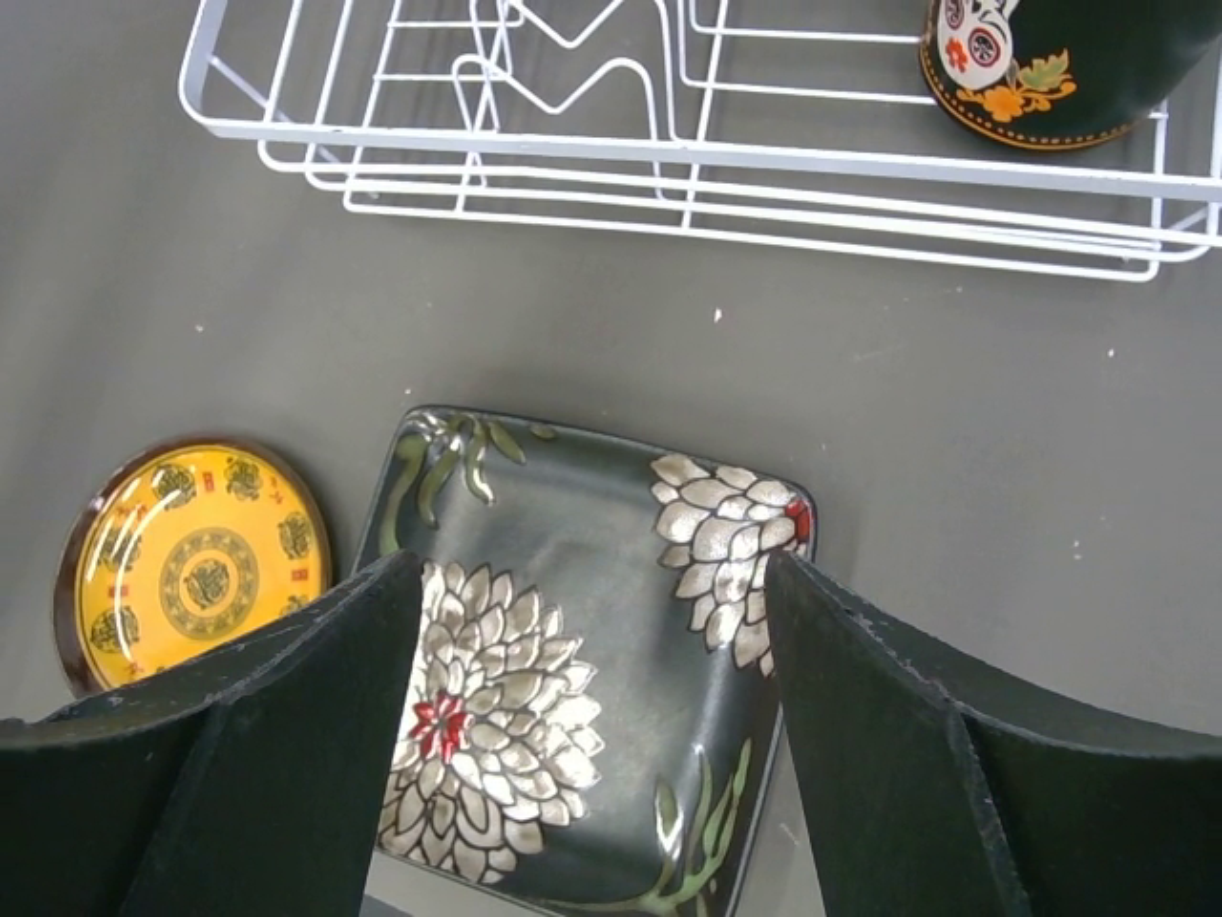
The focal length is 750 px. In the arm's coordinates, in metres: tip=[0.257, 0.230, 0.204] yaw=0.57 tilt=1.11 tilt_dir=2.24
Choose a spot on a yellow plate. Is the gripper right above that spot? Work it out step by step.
Yellow plate: pixel (201, 543)
Spot straight below the gripper: (677, 606)
Offset right in the image ≈ -0.240 m
Offset up in the image ≈ 0.031 m
Image right, in the arm's axes = (cos(yaw), sin(yaw)) = (cos(0.57), sin(0.57)) = (0.842, 0.540)
Image up, in the arm's axes = (-sin(yaw), cos(yaw)) = (-0.540, 0.842)
Move = offset right × image right + offset up × image up = -0.240 × (0.842, 0.540) + 0.031 × (-0.540, 0.842) = (-0.219, -0.103) m
Target = tip + move = (0.257, 0.230) + (-0.219, -0.103) = (0.038, 0.127) m
Length of the move = √((-0.219)² + (-0.103)²) = 0.242 m
Lined up (within 0.02 m)? 0.242 ≥ 0.02, so no
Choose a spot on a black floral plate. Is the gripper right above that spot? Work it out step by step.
Black floral plate: pixel (583, 765)
Spot straight below the gripper: (677, 606)
Offset right in the image ≈ -0.042 m
Offset up in the image ≈ -0.067 m
Image right, in the arm's axes = (cos(yaw), sin(yaw)) = (cos(0.57), sin(0.57)) = (0.842, 0.540)
Image up, in the arm's axes = (-sin(yaw), cos(yaw)) = (-0.540, 0.842)
Move = offset right × image right + offset up × image up = -0.042 × (0.842, 0.540) + (-0.067) × (-0.540, 0.842) = (0.001, -0.079) m
Target = tip + move = (0.257, 0.230) + (0.001, -0.079) = (0.258, 0.151) m
Length of the move = √(0.001² + (-0.079)²) = 0.079 m
Lined up (within 0.02 m)? 0.079 ≥ 0.02, so no
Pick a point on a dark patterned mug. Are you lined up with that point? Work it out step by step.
Dark patterned mug: pixel (1041, 75)
Spot straight below the gripper: (677, 606)
Offset right in the image ≈ 0.143 m
Offset up in the image ≈ 0.190 m
Image right, in the arm's axes = (cos(yaw), sin(yaw)) = (cos(0.57), sin(0.57)) = (0.842, 0.540)
Image up, in the arm's axes = (-sin(yaw), cos(yaw)) = (-0.540, 0.842)
Move = offset right × image right + offset up × image up = 0.143 × (0.842, 0.540) + 0.190 × (-0.540, 0.842) = (0.018, 0.237) m
Target = tip + move = (0.257, 0.230) + (0.018, 0.237) = (0.275, 0.467) m
Length of the move = √(0.018² + 0.237²) = 0.238 m
Lined up (within 0.02 m)? 0.238 ≥ 0.02, so no
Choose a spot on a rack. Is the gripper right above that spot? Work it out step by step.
Rack: pixel (697, 119)
Spot straight below the gripper: (677, 606)
Offset right in the image ≈ 0.014 m
Offset up in the image ≈ 0.235 m
Image right, in the arm's axes = (cos(yaw), sin(yaw)) = (cos(0.57), sin(0.57)) = (0.842, 0.540)
Image up, in the arm's axes = (-sin(yaw), cos(yaw)) = (-0.540, 0.842)
Move = offset right × image right + offset up × image up = 0.014 × (0.842, 0.540) + 0.235 × (-0.540, 0.842) = (-0.115, 0.205) m
Target = tip + move = (0.257, 0.230) + (-0.115, 0.205) = (0.142, 0.435) m
Length of the move = √((-0.115)² + 0.205²) = 0.235 m
Lined up (within 0.02 m)? 0.235 ≥ 0.02, so no
